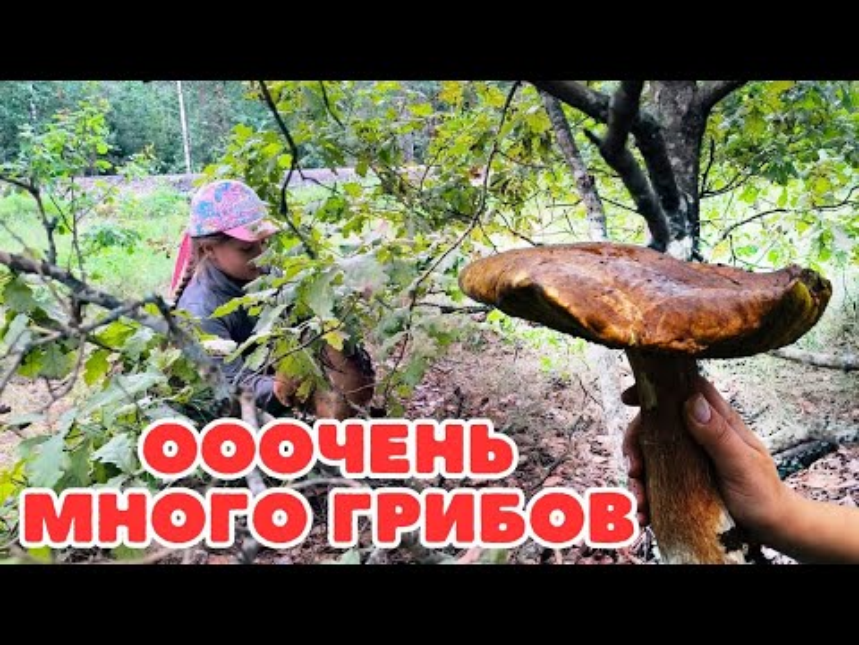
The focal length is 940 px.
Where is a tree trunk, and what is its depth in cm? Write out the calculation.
Position in the image: (596, 233)
Edges: (553, 97), (621, 481)
Span in the image = sqrt((621 - 553)^2 + (481 - 97)^2) = 390 px
True span: about 88.0 cm
Depth = focal length * true span / span in the image = 940 * 88.0 / 390 = 212.1 cm
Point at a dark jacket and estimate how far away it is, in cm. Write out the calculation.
Position in the image: (228, 328)
Edges: (199, 269), (274, 414)
Span in the image = sqrt((274 - 199)^2 + (414 - 269)^2) = 163 px
True span: about 38.6 cm
Depth = focal length * true span / span in the image = 940 * 38.6 / 163 = 222.6 cm
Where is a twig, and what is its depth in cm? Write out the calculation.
Position in the image: (455, 242)
Edges: (383, 400), (519, 81)
Span in the image = sqrt((519 - 383)^2 + (400 - 81)^2) = 347 px
True span: about 65.0 cm
Depth = focal length * true span / span in the image = 940 * 65.0 / 347 = 176.1 cm
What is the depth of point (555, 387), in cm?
272.3
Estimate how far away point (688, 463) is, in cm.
136.1
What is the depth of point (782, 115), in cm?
218.1
